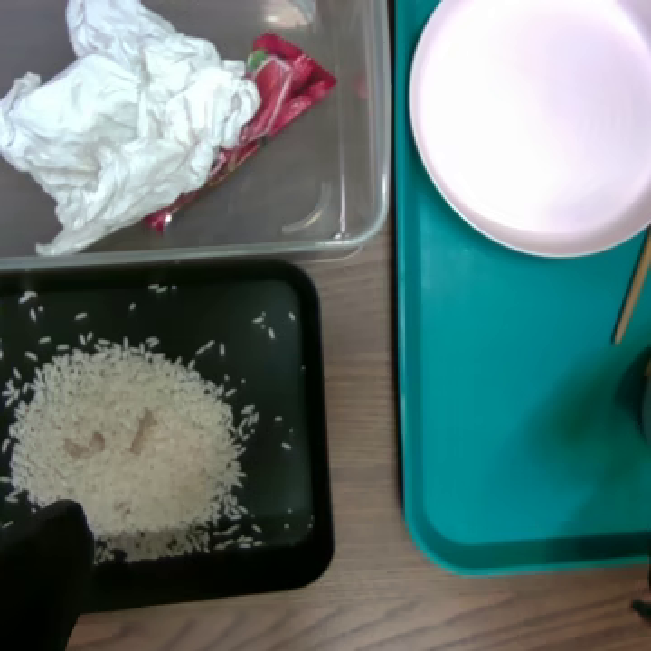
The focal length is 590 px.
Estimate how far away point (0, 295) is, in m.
0.338
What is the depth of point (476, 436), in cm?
38.1
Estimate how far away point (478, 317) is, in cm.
37.6
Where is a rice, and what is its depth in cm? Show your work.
Location: (125, 433)
Endpoints: (32, 396), (226, 511)
Span in the image = √((226 - 32)² + (511 - 396)²) = 226 px
Physical span ≈ 13.3 cm
Distance = focal length × physical span / span in the image = 590 × 13.3 / 226 = 34.7 cm
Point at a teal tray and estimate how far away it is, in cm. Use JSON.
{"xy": [539, 487], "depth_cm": 38.8}
